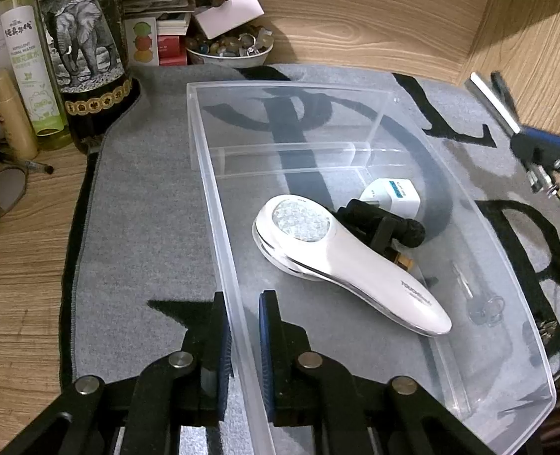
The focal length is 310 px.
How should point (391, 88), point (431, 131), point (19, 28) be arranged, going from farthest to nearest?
point (391, 88)
point (431, 131)
point (19, 28)

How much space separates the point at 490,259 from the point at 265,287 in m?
0.14

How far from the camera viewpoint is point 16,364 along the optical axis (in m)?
0.13

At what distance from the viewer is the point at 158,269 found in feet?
0.61

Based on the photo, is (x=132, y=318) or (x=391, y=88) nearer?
(x=132, y=318)

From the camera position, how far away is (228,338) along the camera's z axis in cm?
9.6

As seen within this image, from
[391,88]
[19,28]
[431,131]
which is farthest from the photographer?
[391,88]

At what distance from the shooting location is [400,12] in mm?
377

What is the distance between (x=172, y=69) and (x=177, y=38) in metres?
0.04

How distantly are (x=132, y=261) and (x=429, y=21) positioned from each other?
1.849ft

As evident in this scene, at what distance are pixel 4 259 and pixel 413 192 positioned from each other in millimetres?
326

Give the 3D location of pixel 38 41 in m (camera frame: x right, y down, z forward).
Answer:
(-0.196, -0.157, 0.159)

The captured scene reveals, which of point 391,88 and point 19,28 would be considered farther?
point 391,88

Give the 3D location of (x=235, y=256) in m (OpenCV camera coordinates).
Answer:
(-0.029, 0.019, 0.201)

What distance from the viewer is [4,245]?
0.18 meters

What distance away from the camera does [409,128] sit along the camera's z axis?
212 mm

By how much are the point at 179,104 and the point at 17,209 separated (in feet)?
0.63

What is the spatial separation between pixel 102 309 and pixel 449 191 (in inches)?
9.40

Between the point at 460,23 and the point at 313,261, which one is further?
the point at 460,23

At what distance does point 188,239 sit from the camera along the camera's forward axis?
203mm

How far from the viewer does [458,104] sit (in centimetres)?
40.7

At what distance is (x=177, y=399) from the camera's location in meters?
0.07

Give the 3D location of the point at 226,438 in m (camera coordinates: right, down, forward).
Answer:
(-0.026, 0.115, 0.135)
